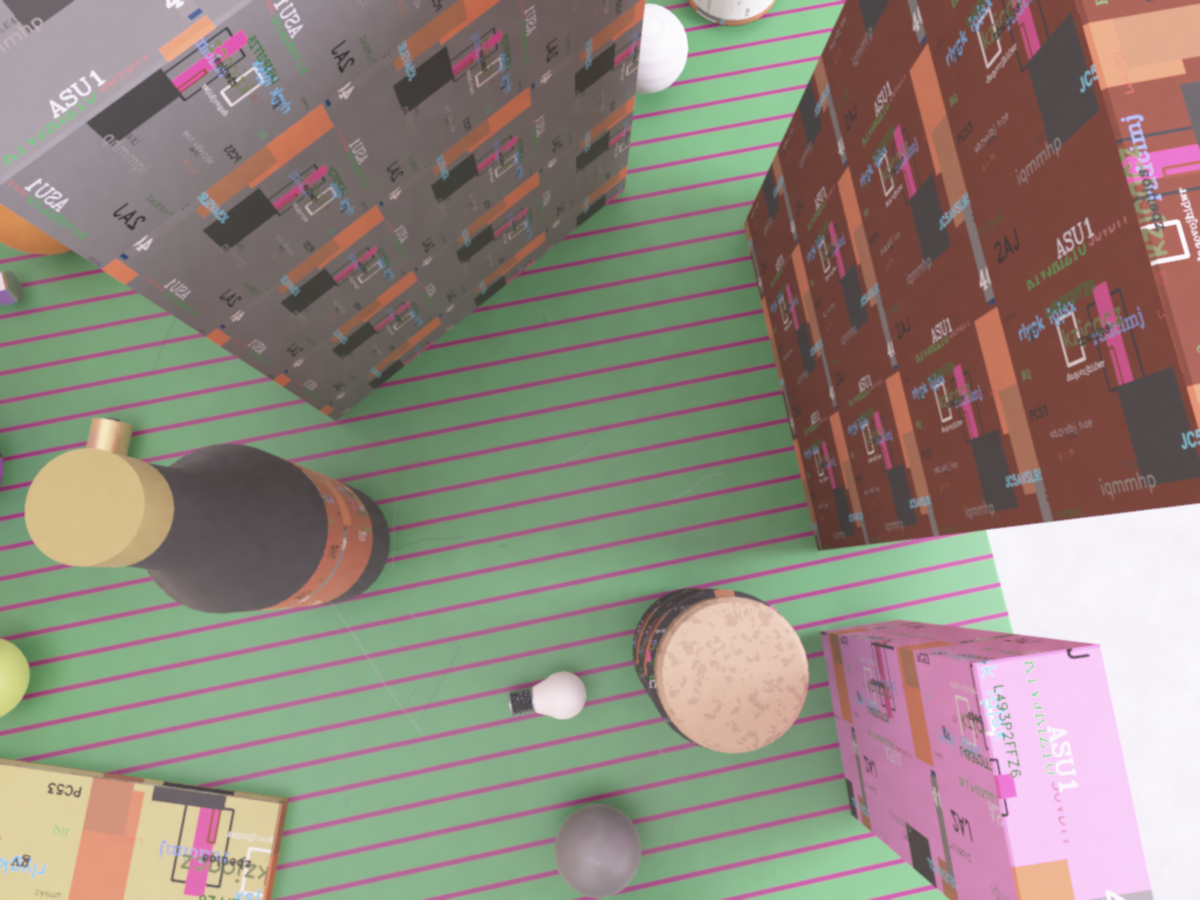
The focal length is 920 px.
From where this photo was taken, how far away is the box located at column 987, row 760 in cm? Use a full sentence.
The range from the camera to the box located at column 987, row 760 is 28.0 centimeters.
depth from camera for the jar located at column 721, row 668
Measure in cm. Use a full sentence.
From where the picture was taken, the jar located at column 721, row 668 is about 33.6 centimeters away.
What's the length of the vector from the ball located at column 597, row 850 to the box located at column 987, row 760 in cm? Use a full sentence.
Measured point to point, the ball located at column 597, row 850 and the box located at column 987, row 760 are 19.3 centimeters apart.
